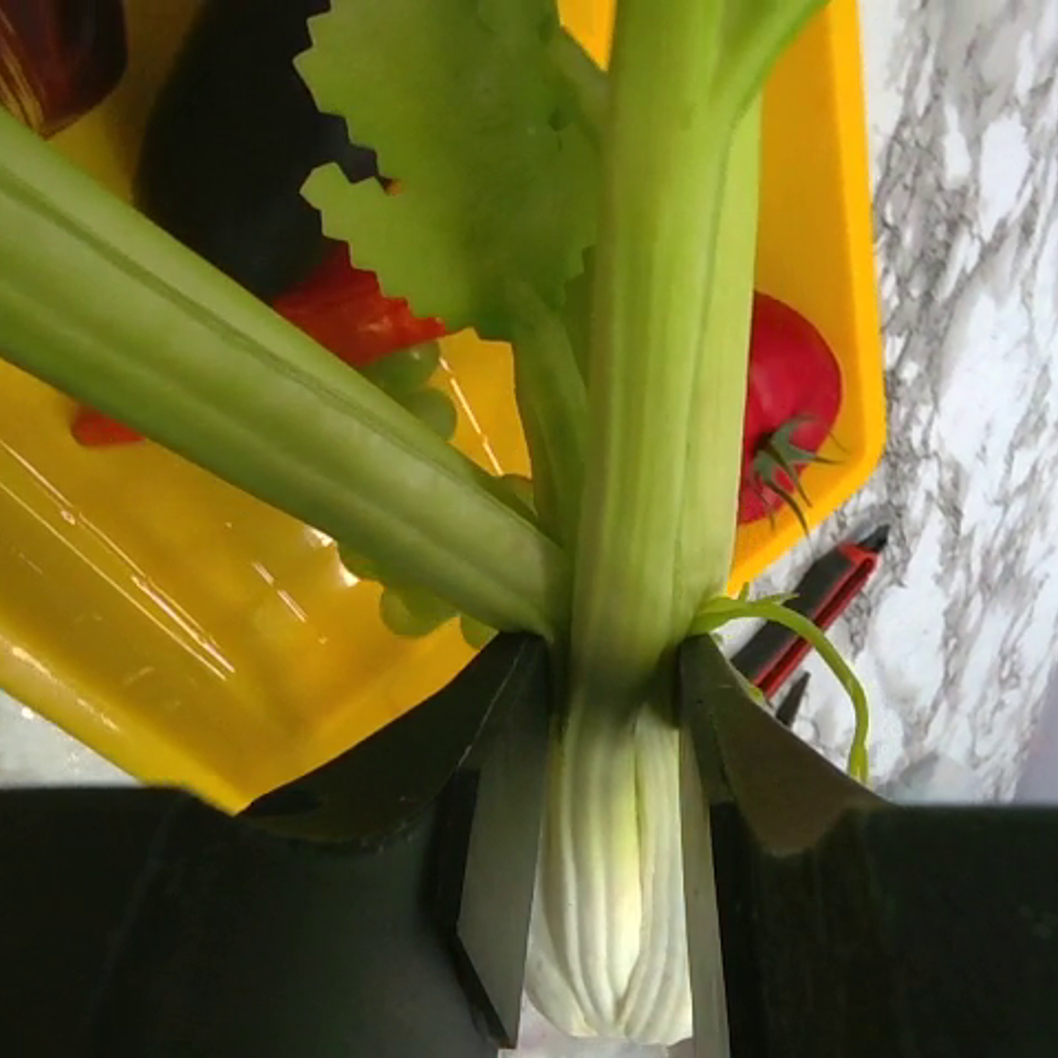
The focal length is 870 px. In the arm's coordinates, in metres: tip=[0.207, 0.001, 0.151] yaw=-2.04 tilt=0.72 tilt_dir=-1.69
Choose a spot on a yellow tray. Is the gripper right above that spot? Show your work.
Yellow tray: at (177, 622)
Where the gripper would land: (301, 376)
Offset right in the picture ~ -0.051 m
Offset up in the picture ~ -0.061 m
Picture right, in the arm's axes = (cos(yaw), sin(yaw)) = (cos(-2.04), sin(-2.04)) = (-0.452, -0.892)
Picture up, in the arm's axes = (-sin(yaw), cos(yaw)) = (0.892, -0.452)
Move = offset right * picture right + offset up * picture up = -0.051 * (-0.452, -0.892) + (-0.061) * (0.892, -0.452) = (-0.031, 0.073) m
Target = tip + move = (0.207, 0.001) + (-0.031, 0.073) = (0.176, 0.074) m
Distance to move = sqrt((-0.031)**2 + 0.073**2) = 0.079 m
Lined up (within 0.02 m)? 0.079 >= 0.02, so no
